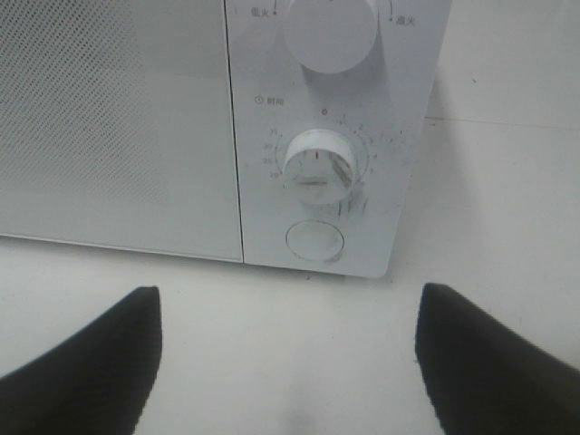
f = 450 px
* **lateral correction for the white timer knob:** 0.6 inches right
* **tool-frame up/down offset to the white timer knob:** 0.2 inches up
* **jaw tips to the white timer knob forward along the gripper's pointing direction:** 4.4 inches
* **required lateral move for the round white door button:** Right
